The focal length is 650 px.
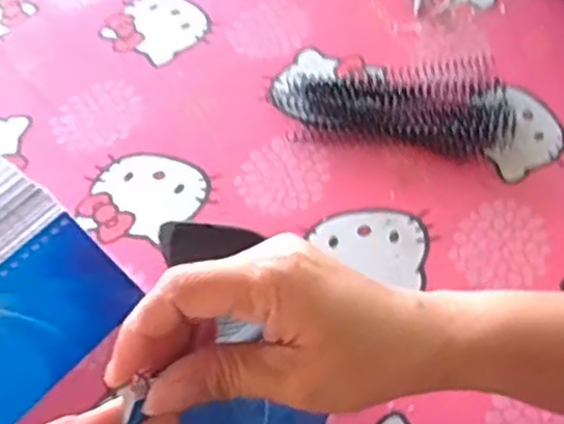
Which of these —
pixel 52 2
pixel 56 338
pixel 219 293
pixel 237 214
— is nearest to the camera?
pixel 219 293

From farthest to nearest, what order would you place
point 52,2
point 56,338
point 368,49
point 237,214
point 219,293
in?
point 52,2, point 368,49, point 237,214, point 56,338, point 219,293

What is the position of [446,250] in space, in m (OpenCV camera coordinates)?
(0.109, 0.026, 0.422)

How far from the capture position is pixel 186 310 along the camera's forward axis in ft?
0.790

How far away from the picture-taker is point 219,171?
47.9 cm

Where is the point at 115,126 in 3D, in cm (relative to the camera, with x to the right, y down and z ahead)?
(-12.1, -6.6, 51.5)

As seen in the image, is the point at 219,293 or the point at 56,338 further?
the point at 56,338

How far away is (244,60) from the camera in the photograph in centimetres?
52.7

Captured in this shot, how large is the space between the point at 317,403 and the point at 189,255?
0.181 m

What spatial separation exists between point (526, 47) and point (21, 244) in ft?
1.237

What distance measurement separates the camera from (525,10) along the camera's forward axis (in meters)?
0.511

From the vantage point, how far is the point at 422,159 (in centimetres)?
45.0

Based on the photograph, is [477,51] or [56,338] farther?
[477,51]

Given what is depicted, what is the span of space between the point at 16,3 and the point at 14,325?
0.322 meters

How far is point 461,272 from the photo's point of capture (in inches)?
16.21

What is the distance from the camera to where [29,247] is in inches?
15.41

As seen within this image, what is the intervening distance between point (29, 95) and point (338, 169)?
0.827ft

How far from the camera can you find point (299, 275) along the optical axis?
0.241 metres

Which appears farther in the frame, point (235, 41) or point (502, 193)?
point (235, 41)

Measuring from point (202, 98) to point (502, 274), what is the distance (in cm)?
26.3

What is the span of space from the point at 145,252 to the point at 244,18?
0.218m

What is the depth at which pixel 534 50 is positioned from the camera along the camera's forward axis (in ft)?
1.591

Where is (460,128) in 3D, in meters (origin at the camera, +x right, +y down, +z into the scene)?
(0.126, -0.059, 0.444)
